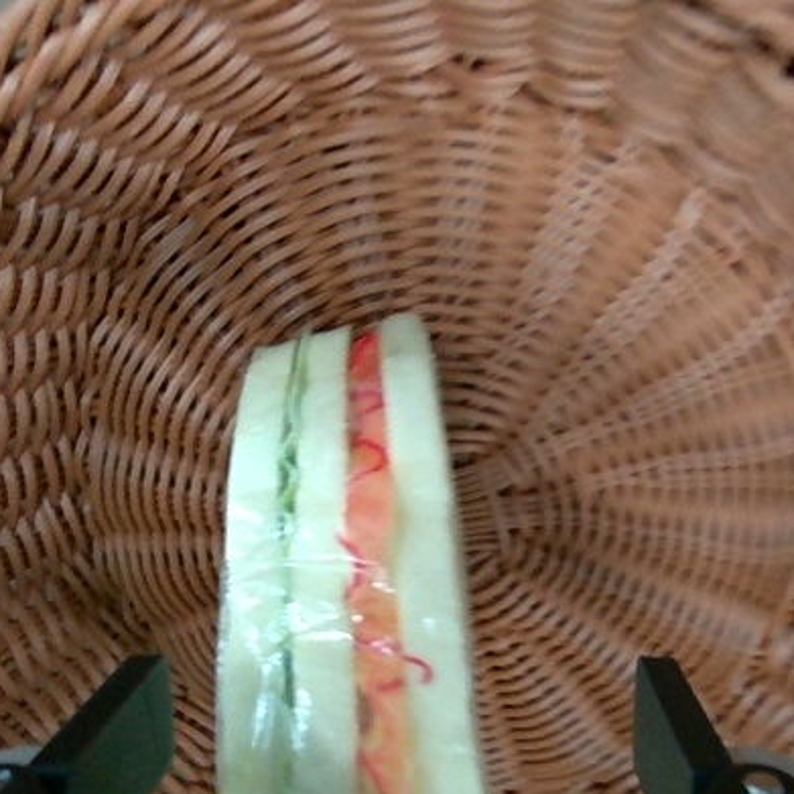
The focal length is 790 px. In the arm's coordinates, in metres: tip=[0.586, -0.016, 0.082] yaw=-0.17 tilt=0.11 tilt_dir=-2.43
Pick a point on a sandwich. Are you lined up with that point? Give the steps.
Sandwich: at (348, 612)
Going straight down, the gripper lands at: (410, 668)
Offset right in the picture ≈ -0.011 m
Offset up in the picture ≈ 0.014 m
Picture right, in the arm's axes = (cos(yaw), sin(yaw)) = (cos(-0.17), sin(-0.17)) = (0.986, -0.169)
Picture up, in the arm's axes = (-sin(yaw), cos(yaw)) = (0.169, 0.986)
Move = offset right × picture right + offset up × picture up = -0.011 × (0.986, -0.169) + 0.014 × (0.169, 0.986) = (-0.008, 0.016) m
New position = tip + move = (0.586, -0.016) + (-0.008, 0.016) = (0.578, 0.000) m
Distance to move = √((-0.008)² + 0.016²) = 0.018 m
Lined up (within 0.02 m)? 0.018 < 0.02, so yes
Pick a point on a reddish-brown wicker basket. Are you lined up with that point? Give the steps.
Reddish-brown wicker basket: at (728, 325)
Going straight down, the gripper lands at: (410, 668)
Offset right in the picture ≈ 0.079 m
Offset up in the picture ≈ 0.061 m
Picture right, in the arm's axes = (cos(yaw), sin(yaw)) = (cos(-0.17), sin(-0.17)) = (0.986, -0.169)
Picture up, in the arm's axes = (-sin(yaw), cos(yaw)) = (0.169, 0.986)
Move = offset right × picture right + offset up × picture up = 0.079 × (0.986, -0.169) + 0.061 × (0.169, 0.986) = (0.088, 0.047) m
New position = tip + move = (0.586, -0.016) + (0.088, 0.047) = (0.674, 0.031) m
Distance to move = √(0.088² + 0.047²) = 0.100 m
Lined up (within 0.02 m)? 0.100 ≥ 0.02, so no
